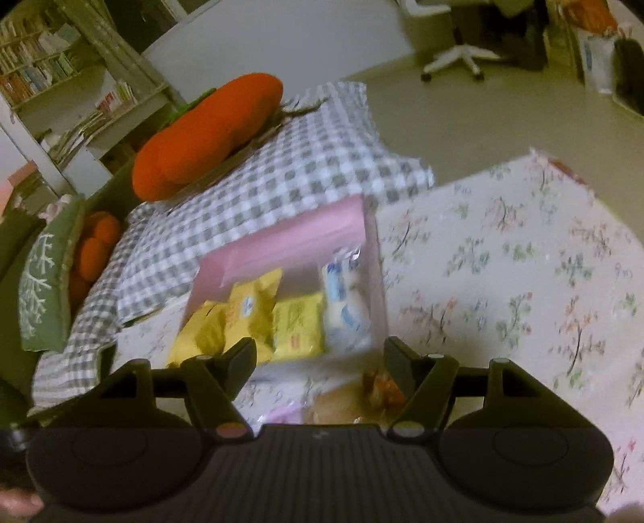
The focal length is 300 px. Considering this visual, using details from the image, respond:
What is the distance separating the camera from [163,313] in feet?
1.518

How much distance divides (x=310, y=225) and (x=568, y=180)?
0.342 metres

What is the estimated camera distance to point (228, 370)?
0.097 meters

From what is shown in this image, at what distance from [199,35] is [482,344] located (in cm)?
224.9

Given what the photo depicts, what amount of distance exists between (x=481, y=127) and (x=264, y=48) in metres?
1.510

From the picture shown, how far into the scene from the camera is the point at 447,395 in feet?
0.225

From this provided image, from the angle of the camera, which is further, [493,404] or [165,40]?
[165,40]

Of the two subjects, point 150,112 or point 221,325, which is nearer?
point 221,325

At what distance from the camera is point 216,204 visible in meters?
0.446

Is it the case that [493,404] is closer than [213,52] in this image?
Yes

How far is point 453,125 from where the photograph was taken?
1014 mm

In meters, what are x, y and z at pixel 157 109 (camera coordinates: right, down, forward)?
(-1.063, -1.076, 1.530)

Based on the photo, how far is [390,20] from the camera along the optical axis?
1.427 metres

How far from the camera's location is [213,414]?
0.202 feet

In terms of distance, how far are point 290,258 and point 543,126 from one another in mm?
1097

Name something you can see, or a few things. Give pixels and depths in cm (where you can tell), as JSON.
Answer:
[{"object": "pink box", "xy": [298, 237], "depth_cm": 39.4}, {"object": "orange-brown snack", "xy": [374, 390], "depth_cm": 20.6}, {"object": "green cushion", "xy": [40, 290]}]

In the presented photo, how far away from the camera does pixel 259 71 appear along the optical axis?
169.0 centimetres

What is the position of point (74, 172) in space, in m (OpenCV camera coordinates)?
(-1.175, -0.483, 1.009)
